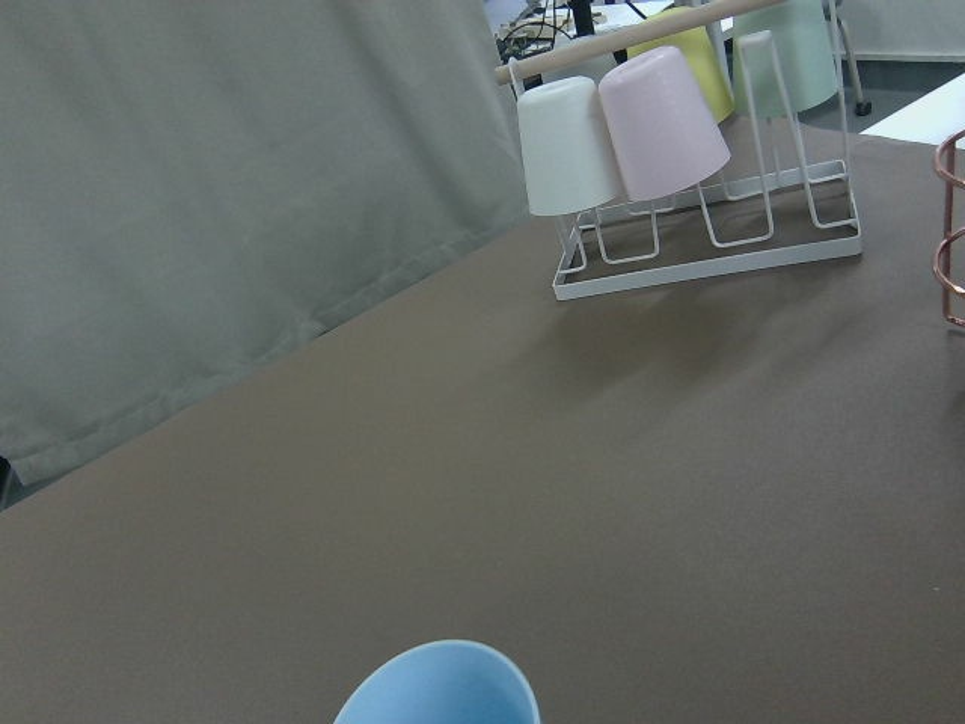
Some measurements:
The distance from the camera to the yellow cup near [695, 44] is 521 mm.
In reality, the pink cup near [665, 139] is 65 mm wide.
